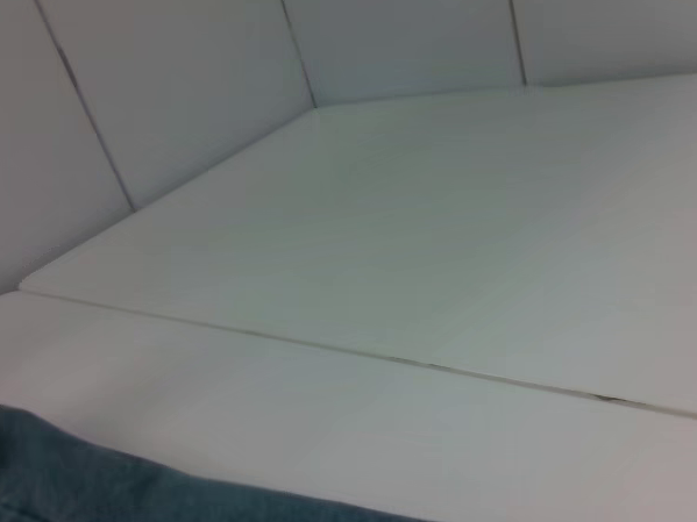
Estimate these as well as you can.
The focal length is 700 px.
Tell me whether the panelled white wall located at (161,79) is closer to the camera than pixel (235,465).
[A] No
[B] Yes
[A] No
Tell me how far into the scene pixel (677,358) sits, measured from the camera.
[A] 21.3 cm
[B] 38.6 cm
[B] 38.6 cm
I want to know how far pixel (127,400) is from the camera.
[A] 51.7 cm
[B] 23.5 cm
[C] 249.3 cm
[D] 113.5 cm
[A] 51.7 cm
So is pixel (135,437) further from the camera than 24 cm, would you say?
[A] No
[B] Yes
[B] Yes
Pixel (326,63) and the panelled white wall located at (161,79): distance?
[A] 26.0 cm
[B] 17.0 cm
[A] 26.0 cm
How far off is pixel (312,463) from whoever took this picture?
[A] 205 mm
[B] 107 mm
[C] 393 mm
[C] 393 mm
